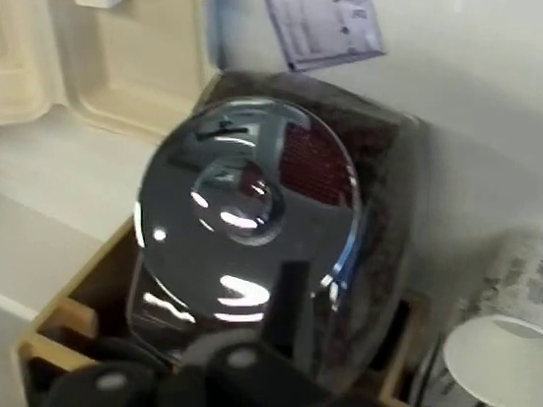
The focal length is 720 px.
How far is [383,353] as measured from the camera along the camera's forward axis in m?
0.57

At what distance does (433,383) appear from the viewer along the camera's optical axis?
2.067 ft

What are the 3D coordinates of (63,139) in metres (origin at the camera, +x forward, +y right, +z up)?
(0.699, -0.189, 0.059)

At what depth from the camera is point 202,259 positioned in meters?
0.43

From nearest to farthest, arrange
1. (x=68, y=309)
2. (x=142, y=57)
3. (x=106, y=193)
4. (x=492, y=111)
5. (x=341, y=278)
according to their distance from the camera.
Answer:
1. (x=341, y=278)
2. (x=492, y=111)
3. (x=68, y=309)
4. (x=142, y=57)
5. (x=106, y=193)

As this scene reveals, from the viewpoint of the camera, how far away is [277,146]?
41.5 cm

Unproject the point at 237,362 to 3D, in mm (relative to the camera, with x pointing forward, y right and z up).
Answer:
(114, -5, -25)

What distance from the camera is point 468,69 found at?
46.7 cm

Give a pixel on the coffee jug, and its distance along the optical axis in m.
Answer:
(246,194), 0.416 m

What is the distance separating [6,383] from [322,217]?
38.3 cm

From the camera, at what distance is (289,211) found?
0.41m

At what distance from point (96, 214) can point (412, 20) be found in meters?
0.41

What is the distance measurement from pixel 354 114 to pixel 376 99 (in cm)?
7.5

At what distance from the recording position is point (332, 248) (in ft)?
1.31

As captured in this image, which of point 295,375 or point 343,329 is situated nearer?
point 295,375

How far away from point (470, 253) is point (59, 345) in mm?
308

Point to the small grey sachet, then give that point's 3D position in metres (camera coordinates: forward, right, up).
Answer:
(323,20), at (0.491, 0.036, 0.124)

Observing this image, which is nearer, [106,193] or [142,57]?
[142,57]

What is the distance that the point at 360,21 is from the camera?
48.0 cm
